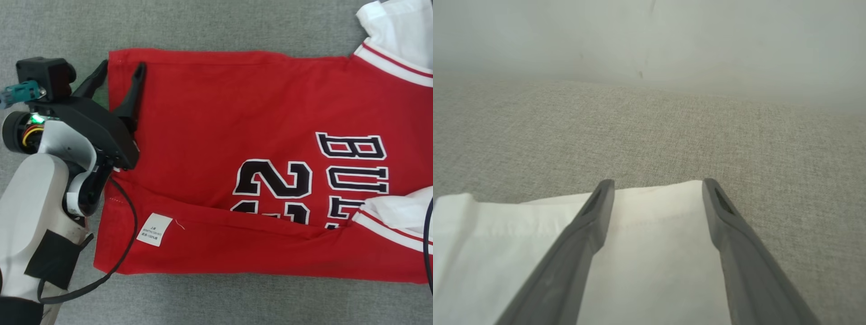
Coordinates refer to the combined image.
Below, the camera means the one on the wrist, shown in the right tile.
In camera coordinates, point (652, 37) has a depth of 0.255m.
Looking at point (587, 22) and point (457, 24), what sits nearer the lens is point (587, 22).
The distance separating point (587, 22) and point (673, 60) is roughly 0.111m.
